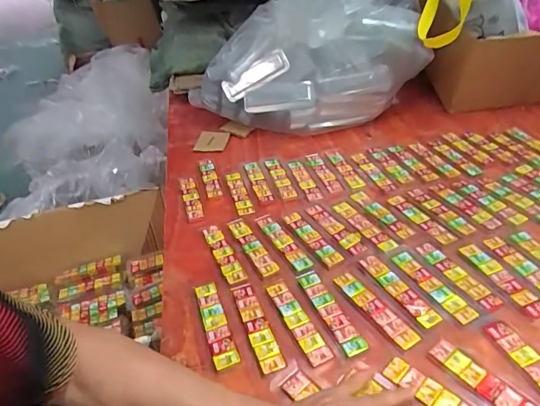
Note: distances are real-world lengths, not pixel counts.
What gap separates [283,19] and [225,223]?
0.423 m

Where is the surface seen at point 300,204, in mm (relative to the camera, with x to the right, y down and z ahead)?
(47, 2, 628)

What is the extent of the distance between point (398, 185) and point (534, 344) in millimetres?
301

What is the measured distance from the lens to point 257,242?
0.566 m

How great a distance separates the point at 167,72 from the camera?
1121 millimetres

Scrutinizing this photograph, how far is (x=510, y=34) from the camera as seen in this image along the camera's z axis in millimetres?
734

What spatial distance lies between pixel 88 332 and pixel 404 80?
2.330ft

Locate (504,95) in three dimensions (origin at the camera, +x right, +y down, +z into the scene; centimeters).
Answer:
(48.1, -22.0, 82.2)

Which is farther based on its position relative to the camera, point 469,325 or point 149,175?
point 149,175

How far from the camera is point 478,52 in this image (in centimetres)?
75.9

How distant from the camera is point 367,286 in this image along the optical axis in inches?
19.36

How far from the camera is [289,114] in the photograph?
31.76 inches

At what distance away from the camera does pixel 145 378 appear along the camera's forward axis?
33.3 cm

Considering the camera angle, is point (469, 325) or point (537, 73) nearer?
point (469, 325)

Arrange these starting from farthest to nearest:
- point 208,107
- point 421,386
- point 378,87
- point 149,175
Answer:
point 149,175, point 208,107, point 378,87, point 421,386

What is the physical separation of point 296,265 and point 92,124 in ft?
4.426

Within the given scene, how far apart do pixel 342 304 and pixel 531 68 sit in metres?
0.634

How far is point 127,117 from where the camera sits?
1.610m

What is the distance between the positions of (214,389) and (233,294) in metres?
0.158

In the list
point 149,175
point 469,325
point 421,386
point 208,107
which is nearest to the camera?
point 421,386

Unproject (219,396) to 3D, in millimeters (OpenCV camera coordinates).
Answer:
(-42, 163, 337)

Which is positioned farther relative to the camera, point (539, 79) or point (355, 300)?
point (539, 79)

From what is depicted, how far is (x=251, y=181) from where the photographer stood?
2.263 feet
